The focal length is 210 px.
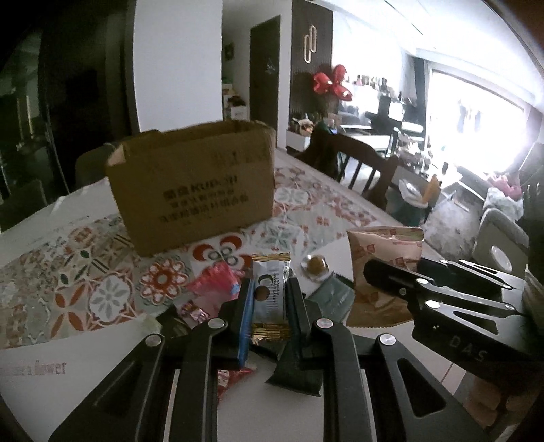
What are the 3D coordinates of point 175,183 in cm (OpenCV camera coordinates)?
(-11.7, -5.9, 23.6)

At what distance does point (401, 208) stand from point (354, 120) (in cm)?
199.5

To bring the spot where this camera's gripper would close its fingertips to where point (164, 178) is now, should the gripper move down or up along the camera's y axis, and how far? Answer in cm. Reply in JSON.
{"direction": "up", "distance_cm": 9.9}

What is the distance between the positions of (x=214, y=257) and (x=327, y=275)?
0.16 metres

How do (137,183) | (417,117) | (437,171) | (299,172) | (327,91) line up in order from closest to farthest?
(137,183) < (299,172) < (437,171) < (327,91) < (417,117)

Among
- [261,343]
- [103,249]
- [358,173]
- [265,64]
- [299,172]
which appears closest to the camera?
[261,343]

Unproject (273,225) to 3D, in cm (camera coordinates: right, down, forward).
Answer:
(0.6, -0.9, 34.5)

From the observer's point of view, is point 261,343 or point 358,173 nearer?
point 261,343

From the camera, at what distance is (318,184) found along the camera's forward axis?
46.7 cm

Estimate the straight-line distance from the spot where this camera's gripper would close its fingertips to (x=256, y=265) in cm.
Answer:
1.5

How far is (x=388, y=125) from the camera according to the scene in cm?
286.0

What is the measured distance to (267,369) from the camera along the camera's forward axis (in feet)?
0.55

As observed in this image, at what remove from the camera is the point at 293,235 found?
32.5 centimetres

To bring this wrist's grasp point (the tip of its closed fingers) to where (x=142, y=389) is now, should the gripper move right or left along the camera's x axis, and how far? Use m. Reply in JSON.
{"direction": "left", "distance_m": 0.039}

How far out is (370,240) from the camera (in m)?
0.15

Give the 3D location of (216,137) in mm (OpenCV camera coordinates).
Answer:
(-64, -112, 228)

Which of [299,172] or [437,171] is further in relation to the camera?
[437,171]

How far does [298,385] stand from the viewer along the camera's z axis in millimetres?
149

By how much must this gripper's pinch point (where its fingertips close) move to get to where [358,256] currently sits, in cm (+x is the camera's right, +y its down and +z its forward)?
(7.0, -1.5, 2.1)

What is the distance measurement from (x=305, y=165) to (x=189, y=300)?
45.0 cm

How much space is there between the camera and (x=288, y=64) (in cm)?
194.7

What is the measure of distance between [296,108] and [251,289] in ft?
9.01

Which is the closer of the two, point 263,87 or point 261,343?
point 261,343

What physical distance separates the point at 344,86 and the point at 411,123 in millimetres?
1700

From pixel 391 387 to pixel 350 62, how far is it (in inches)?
134.97

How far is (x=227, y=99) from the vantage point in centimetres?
317.5

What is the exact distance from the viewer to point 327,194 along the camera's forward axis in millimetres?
431
